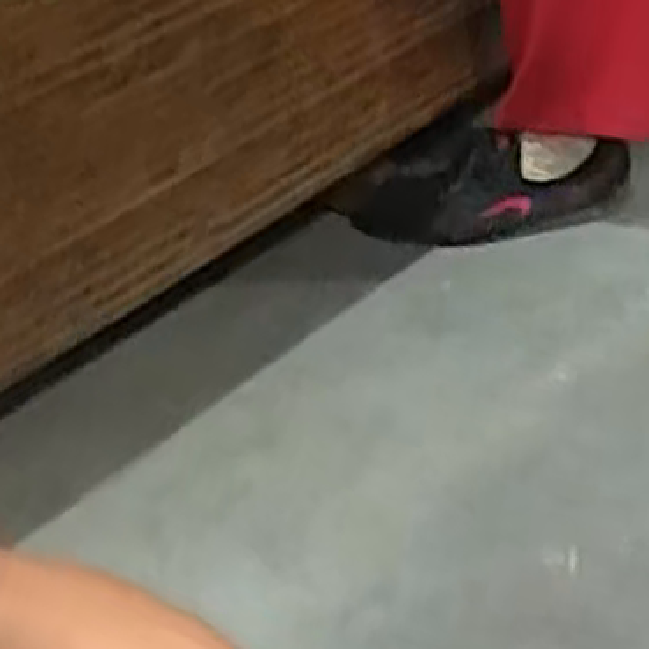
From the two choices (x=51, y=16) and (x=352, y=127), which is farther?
(x=352, y=127)

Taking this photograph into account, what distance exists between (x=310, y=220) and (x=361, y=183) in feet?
0.21

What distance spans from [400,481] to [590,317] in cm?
23.3

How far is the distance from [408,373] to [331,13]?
0.29 metres

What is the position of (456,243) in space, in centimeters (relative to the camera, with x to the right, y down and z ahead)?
(12.3, -7.5, 115.6)

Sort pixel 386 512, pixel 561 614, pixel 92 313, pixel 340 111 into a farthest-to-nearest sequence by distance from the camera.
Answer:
pixel 340 111 → pixel 92 313 → pixel 386 512 → pixel 561 614

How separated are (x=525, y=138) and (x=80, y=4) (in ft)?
1.42

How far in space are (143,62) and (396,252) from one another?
15.90 inches

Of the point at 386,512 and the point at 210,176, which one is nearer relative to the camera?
the point at 386,512

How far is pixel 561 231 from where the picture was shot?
111.8 centimetres

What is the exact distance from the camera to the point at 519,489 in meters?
0.82

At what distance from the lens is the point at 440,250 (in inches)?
45.26

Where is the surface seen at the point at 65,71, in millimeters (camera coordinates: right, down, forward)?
(-172, -168, 835)

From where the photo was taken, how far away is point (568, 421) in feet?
2.85

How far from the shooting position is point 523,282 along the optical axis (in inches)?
41.09

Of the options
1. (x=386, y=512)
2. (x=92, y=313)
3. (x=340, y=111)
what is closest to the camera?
(x=386, y=512)

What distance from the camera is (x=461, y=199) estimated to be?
3.897 feet

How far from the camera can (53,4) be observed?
826 mm

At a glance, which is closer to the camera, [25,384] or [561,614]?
[561,614]

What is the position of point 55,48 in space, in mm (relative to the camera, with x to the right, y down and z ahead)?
(-178, -182, 831)

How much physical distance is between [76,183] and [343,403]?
10.98 inches

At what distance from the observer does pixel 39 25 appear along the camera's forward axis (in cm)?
82.1

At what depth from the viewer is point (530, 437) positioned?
869 millimetres
